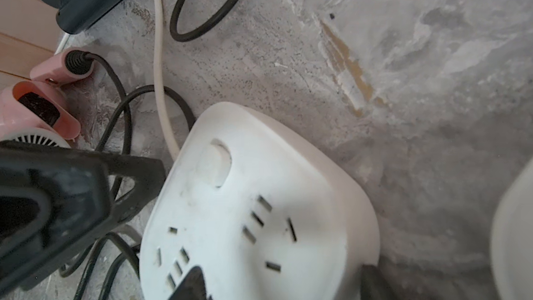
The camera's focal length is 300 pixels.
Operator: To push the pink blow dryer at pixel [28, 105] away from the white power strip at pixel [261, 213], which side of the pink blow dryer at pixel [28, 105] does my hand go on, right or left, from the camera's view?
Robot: right
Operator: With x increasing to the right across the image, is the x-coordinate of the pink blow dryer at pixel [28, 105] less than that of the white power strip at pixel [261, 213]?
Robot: yes
